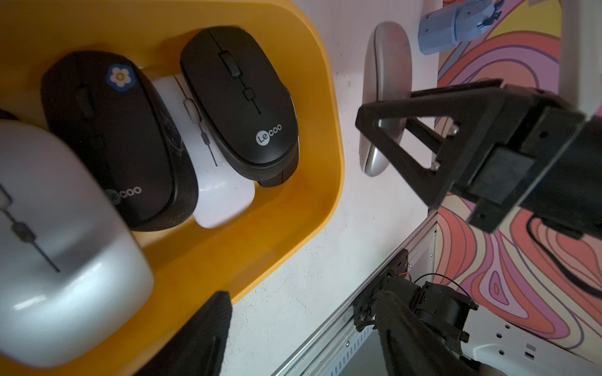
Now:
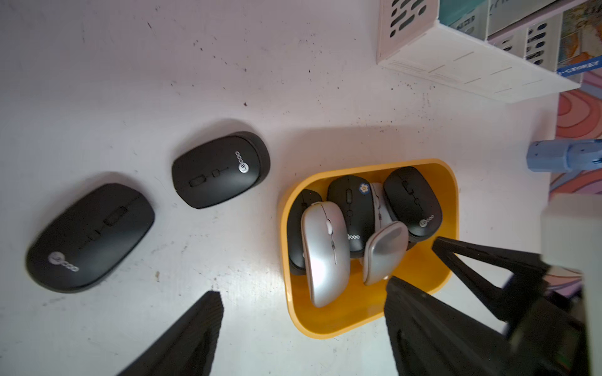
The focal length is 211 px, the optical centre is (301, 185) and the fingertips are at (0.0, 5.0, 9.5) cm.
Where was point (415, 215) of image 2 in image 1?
[249, 125]
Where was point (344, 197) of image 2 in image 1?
[76, 108]
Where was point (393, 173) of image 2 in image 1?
[196, 40]
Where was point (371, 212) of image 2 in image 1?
[155, 133]
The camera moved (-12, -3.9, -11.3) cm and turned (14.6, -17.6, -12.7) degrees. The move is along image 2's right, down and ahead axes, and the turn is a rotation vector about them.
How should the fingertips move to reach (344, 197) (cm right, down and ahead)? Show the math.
Same point in image 1: (76, 108)
Lens distortion: small
Without the rotation = (76, 108) rotated by (-14.6, 17.6, 12.7) degrees = (202, 145)
Shift in x = 202 - 344 = -142 px
Pixels from centre = 202 - 301 = -99 px
Depth = (focal length * move right - pixels from centre * move ahead) / shift = (211 * (-12) - (-99) * (-11.3)) / (-142) = (-2532 - 1118.7) / (-142) = -3650.7 / (-142) = 25.7 cm
Right of the camera = (x - centre x) * depth / focal length = (344 - 301) * 25.7 / 211 = 5.2 cm
Down from the camera = (y - centre y) * depth / focal length = (197 - 185) * 25.7 / 211 = 1.5 cm
Offset = (right, down, depth) - fingertips = (5.2, 1.5, 25.7) - (0.0, 5.0, 9.5) = (5.2, -3.5, 16.2) cm
Between the fingers? no
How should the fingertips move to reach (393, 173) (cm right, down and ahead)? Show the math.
Same point in image 1: (196, 40)
Lens distortion: small
Without the rotation = (196, 40) rotated by (-14.6, 17.6, 12.7) degrees = (298, 107)
Shift in x = 298 - 393 = -95 px
Pixels from centre = 298 - 301 = -3 px
Depth = (focal length * move right - pixels from centre * move ahead) / shift = (211 * (-12) - (-3) * (-11.3)) / (-95) = (-2532 - 33.9) / (-95) = -2565.9 / (-95) = 27.0 cm
Right of the camera ~ 11.7 cm
Down from the camera ~ -1.3 cm
Offset = (right, down, depth) - fingertips = (11.7, -1.3, 27.0) - (0.0, 5.0, 9.5) = (11.7, -6.3, 17.5) cm
Between the fingers? no
